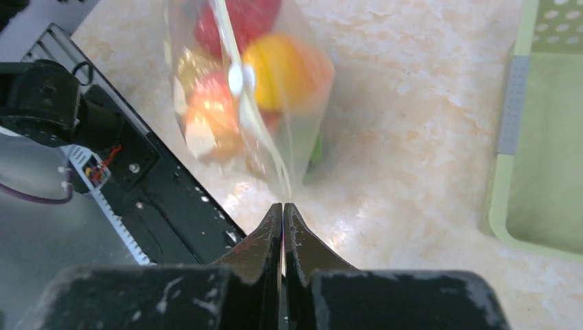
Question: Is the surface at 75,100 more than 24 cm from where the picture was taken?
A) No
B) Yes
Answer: B

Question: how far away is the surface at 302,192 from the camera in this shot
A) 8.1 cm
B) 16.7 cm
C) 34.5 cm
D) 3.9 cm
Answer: C

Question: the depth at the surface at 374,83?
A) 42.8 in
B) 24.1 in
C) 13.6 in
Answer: C

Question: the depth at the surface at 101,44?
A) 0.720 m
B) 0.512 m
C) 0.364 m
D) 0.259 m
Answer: B

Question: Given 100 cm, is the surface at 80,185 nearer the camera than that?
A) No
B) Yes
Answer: B

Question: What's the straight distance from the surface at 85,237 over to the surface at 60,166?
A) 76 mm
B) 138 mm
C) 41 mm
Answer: B

